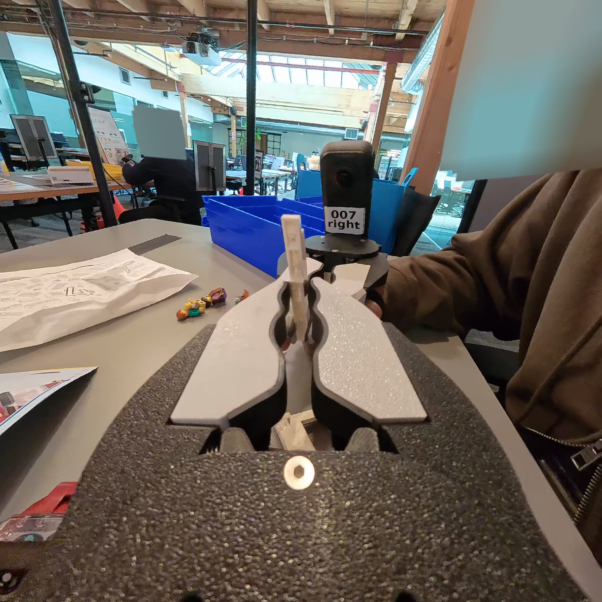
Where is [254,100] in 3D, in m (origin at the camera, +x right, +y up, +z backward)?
(-0.243, 1.053, -1.328)

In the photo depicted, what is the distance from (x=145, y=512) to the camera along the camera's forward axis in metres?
0.044

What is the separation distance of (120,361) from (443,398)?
28.8 centimetres

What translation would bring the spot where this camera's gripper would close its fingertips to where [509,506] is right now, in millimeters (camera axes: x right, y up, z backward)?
(41, -49, 96)

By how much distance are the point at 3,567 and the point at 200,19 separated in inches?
261.74

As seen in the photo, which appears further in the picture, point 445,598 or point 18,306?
point 18,306

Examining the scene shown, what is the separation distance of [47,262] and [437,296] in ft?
2.014

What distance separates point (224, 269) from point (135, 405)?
0.433 meters

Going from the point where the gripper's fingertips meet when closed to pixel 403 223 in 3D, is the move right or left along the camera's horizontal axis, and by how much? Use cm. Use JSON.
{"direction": "right", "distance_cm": 38.9}

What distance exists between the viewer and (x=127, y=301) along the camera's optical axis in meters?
0.318

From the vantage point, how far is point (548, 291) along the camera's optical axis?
244mm

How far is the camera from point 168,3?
4.516 meters

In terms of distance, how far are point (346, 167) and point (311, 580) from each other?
23.1 centimetres

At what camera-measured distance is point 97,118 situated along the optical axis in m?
2.185

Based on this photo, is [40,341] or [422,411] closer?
[422,411]

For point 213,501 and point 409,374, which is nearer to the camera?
point 213,501

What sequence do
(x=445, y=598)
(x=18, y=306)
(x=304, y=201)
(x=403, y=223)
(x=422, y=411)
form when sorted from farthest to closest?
(x=403, y=223), (x=304, y=201), (x=18, y=306), (x=422, y=411), (x=445, y=598)

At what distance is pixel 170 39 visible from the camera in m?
4.801

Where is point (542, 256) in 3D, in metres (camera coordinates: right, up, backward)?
(0.245, 0.045, -0.256)

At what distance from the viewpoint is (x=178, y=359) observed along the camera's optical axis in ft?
0.262

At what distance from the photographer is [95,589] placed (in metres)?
0.037

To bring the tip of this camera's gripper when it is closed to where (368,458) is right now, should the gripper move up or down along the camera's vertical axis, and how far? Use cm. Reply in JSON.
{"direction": "down", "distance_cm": 4.2}

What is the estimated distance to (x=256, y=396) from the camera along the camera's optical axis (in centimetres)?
6.8

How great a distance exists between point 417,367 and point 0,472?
25.8 centimetres

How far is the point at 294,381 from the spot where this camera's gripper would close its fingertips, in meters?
0.142

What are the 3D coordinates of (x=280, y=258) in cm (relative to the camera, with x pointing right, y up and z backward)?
(-1.7, 3.6, -21.7)

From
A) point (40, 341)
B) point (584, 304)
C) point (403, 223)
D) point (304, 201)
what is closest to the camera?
point (584, 304)
